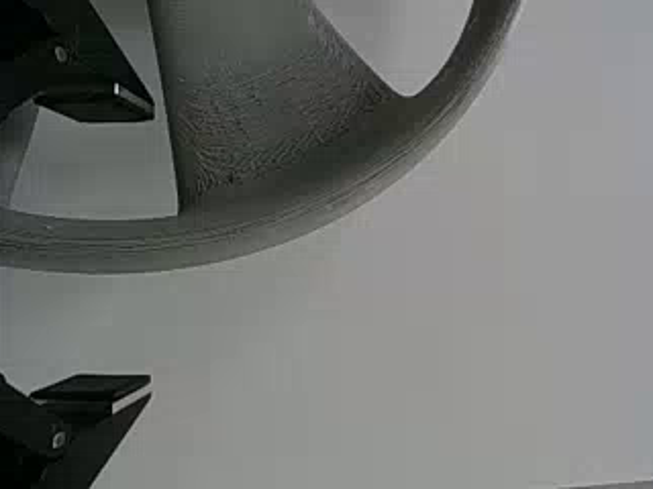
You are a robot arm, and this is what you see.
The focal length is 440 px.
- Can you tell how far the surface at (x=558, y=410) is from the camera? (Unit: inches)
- roughly 9.9 inches
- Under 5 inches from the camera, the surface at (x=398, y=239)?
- no
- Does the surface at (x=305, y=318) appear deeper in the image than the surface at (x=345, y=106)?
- yes
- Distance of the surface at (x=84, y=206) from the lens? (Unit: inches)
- roughly 9.0 inches
